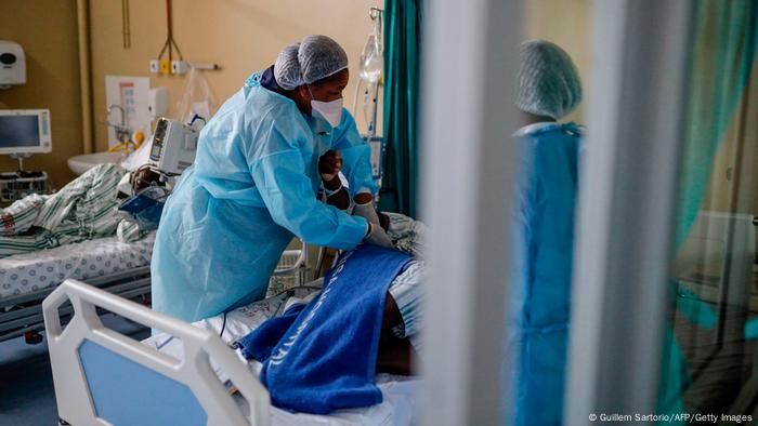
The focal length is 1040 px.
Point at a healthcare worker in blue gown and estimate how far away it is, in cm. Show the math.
Pixel: (262, 185)
Opposite edges: (178, 317), (344, 53)
Span in pixels = sqrt((344 - 178)^2 + (317 - 53)^2) = 312 px
Real span: about 121.1 cm
Depth = focal length * real span / span in pixels = 1040 * 121.1 / 312 = 403.7 cm
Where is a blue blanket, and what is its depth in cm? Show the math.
Pixel: (329, 337)
Opposite edges: (279, 407), (390, 251)
Span in pixels = sqrt((390 - 279)^2 + (407 - 251)^2) = 191 px
Real span: about 66.1 cm
Depth = focal length * real span / span in pixels = 1040 * 66.1 / 191 = 359.9 cm
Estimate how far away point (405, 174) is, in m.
5.382
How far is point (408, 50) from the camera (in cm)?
520.9
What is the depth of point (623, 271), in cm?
261.7
